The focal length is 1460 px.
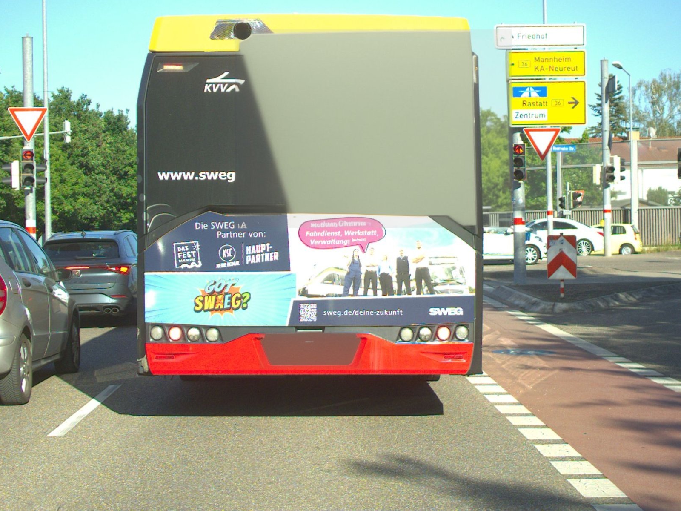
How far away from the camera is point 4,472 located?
907cm

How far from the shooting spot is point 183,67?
10.5 m

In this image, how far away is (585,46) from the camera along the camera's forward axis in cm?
3209

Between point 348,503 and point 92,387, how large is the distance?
6.11 meters

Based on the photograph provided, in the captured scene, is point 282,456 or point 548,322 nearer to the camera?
point 282,456

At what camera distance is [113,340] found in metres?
19.2

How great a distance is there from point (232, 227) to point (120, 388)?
3425 millimetres

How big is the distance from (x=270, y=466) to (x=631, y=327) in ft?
41.4

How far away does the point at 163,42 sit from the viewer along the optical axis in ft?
34.7

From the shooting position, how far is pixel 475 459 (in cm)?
951

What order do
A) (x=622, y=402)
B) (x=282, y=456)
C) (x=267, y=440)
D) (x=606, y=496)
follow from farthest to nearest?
(x=622, y=402) → (x=267, y=440) → (x=282, y=456) → (x=606, y=496)

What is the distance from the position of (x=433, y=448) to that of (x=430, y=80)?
261cm

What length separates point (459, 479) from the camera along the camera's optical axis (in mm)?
8760

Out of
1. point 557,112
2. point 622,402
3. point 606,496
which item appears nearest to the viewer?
point 606,496

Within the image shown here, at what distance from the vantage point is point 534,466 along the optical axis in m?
9.28

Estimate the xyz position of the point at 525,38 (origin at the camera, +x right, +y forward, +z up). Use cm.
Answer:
(406, 3209, 475)

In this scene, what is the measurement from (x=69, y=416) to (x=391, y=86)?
374cm

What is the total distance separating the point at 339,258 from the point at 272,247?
49cm

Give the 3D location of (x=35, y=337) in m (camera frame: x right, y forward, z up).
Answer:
(-2.61, 12.51, -0.70)

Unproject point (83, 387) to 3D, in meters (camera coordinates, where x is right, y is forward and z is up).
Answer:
(-2.41, 13.67, -1.23)

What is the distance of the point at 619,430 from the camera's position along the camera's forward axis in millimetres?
10790

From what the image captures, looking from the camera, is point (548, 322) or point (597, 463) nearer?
point (597, 463)

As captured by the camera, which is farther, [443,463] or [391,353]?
[391,353]
